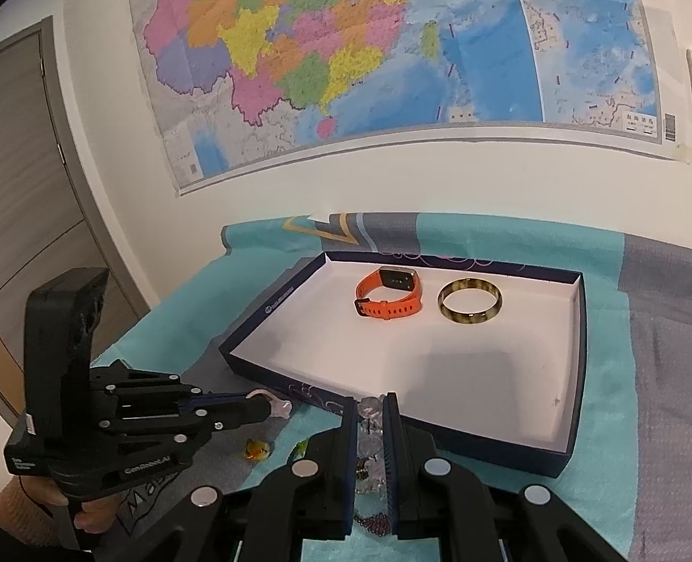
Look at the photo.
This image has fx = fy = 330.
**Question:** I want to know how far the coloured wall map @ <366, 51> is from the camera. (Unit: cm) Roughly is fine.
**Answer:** ~32cm

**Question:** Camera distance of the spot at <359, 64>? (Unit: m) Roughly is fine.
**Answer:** ~0.34m

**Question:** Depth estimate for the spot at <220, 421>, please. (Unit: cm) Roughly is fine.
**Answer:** ~17cm

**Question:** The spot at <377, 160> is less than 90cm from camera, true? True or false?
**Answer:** True

